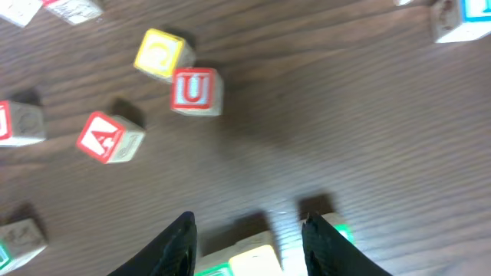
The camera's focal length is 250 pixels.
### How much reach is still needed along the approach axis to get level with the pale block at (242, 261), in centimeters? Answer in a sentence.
The forward offset of the pale block at (242, 261) from the gripper's fingertips along the gripper's axis is 4.3 centimeters.

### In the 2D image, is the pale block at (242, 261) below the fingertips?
Yes.

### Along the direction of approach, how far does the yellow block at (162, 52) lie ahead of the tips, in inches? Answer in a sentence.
Moving straight along its axis, the tool tip reaches the level of the yellow block at (162, 52) after 4.7 inches.

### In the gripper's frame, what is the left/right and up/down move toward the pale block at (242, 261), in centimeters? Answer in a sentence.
The sideways and vertical offset from the gripper's axis to the pale block at (242, 261) is 0.3 centimeters left and 7.7 centimeters down.

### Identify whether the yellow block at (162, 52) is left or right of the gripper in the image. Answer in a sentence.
Aligning the TCP with the yellow block at (162, 52) requires a shift to the left.

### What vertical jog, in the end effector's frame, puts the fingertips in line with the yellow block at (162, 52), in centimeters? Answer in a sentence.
The TCP, moving up or down in the gripper's frame to center on the yellow block at (162, 52), needs to go 4.9 centimeters up.

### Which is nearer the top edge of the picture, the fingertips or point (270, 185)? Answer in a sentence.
Point (270, 185) is nearer the top of the picture than the fingertips.

